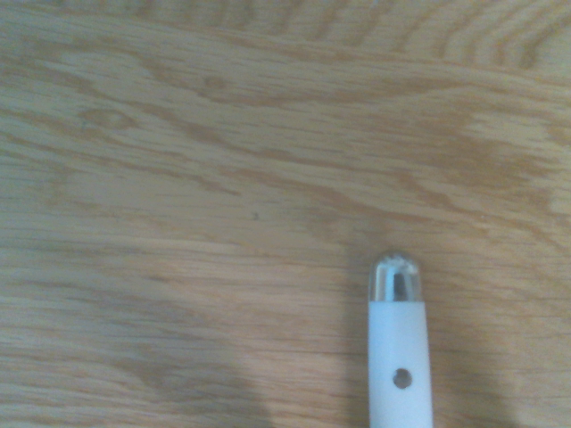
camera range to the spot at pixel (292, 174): 160 millimetres
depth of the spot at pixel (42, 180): 162 millimetres
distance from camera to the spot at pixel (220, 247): 157 millimetres
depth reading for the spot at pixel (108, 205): 160 millimetres
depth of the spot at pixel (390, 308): 142 millimetres
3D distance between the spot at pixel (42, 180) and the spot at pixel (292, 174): 74 millimetres
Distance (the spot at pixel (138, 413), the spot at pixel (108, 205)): 60 millimetres
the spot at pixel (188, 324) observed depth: 155 millimetres
